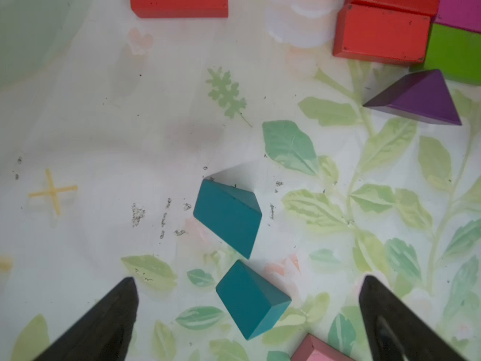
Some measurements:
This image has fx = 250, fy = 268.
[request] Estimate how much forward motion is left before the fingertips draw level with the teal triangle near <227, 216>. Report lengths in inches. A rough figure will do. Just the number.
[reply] 3
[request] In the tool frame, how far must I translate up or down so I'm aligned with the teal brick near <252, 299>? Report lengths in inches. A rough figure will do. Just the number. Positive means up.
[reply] -3
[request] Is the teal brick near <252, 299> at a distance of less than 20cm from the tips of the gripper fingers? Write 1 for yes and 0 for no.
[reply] 1
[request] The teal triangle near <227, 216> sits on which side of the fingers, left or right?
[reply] left
